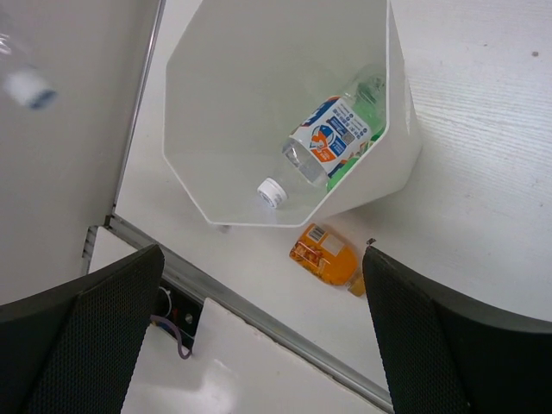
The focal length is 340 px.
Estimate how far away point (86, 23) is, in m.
0.71
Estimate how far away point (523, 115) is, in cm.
39.9
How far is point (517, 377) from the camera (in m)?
0.06
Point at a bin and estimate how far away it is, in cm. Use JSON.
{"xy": [254, 65], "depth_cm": 35.9}
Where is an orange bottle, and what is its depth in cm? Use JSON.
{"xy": [319, 250], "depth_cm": 46.9}
